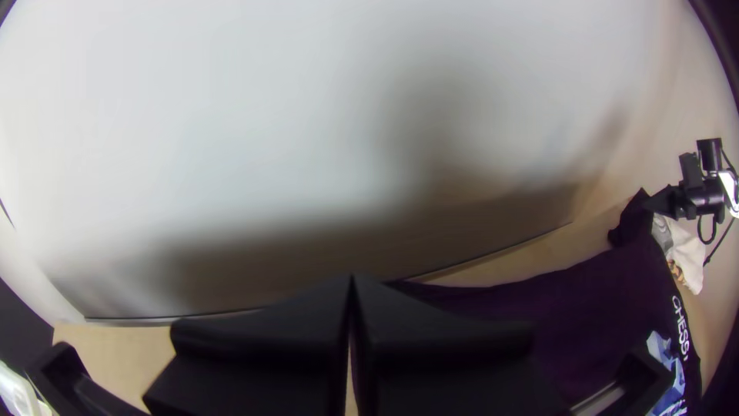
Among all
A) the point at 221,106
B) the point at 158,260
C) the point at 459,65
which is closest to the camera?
the point at 221,106

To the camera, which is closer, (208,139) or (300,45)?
(300,45)

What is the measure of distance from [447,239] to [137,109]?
1.938 feet

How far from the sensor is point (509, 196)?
50.6 centimetres

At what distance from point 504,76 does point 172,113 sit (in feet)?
1.450

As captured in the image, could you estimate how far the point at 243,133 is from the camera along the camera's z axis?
0.915 feet

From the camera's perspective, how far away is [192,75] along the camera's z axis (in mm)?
214

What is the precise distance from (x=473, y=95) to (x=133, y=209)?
1.690 feet

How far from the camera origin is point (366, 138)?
13.01 inches

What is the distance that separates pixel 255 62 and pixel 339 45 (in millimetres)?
89

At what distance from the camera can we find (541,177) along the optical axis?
0.493 m

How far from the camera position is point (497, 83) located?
31.5cm

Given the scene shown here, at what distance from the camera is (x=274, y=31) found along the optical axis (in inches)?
8.36

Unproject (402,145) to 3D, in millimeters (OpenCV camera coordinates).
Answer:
(71, -94, 354)

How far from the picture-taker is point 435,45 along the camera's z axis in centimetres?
26.2

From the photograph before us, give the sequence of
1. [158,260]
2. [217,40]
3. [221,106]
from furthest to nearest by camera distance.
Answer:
1. [158,260]
2. [221,106]
3. [217,40]

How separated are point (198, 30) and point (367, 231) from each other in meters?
0.389

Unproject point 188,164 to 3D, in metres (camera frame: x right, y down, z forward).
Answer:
(-0.199, -0.060, 0.280)

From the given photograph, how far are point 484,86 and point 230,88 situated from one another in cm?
33.1

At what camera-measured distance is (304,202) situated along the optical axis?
37.4cm

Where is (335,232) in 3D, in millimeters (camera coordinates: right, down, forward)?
(-26, 31, 434)

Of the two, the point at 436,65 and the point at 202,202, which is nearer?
the point at 436,65

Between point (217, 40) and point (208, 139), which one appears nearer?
point (217, 40)
